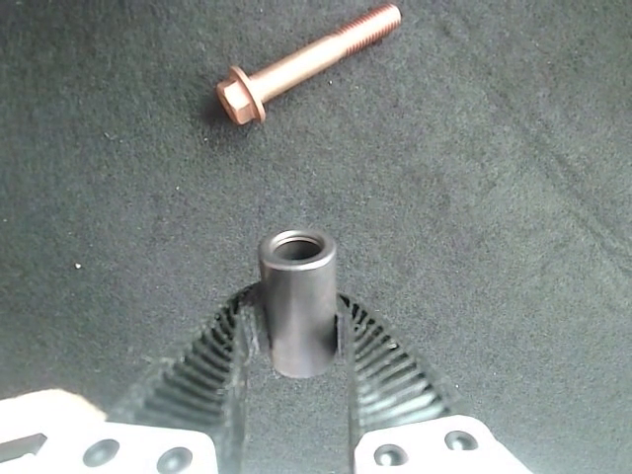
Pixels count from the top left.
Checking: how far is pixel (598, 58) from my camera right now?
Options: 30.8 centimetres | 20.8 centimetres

20.8 centimetres

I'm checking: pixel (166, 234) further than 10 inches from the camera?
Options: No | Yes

No

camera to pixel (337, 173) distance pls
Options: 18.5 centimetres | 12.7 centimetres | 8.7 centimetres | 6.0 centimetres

18.5 centimetres

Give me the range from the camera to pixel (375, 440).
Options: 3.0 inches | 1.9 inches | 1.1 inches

3.0 inches

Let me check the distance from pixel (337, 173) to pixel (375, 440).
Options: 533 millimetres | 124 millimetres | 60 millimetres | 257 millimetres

124 millimetres

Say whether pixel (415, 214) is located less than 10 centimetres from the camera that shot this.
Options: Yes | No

No

